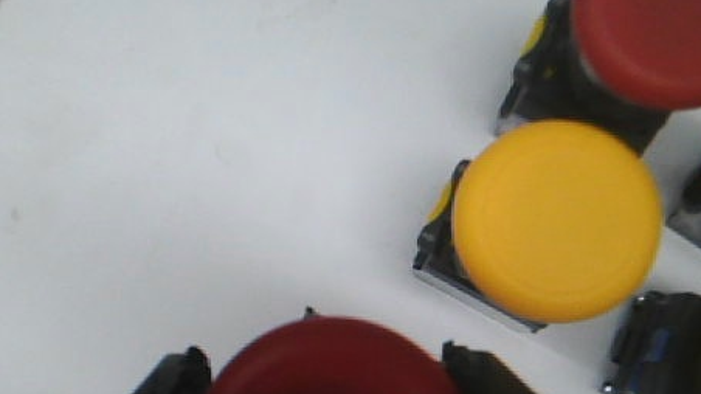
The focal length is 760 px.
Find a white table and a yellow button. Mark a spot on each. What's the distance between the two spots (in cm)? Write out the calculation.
White table: at (182, 124), depth ≈ 22.6 cm
Yellow button: at (557, 221), depth ≈ 14.2 cm
Difference in the image plane ≈ 9.0 cm
Depth difference = 22.6 - 14.2 = 8.4 cm
Straight-line distance = √(difference in the image plane² + depth difference²) = √(9.0² + 8.4²) = 12.3 cm
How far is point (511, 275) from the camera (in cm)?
14.2
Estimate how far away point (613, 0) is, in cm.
14.6
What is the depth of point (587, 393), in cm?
21.2
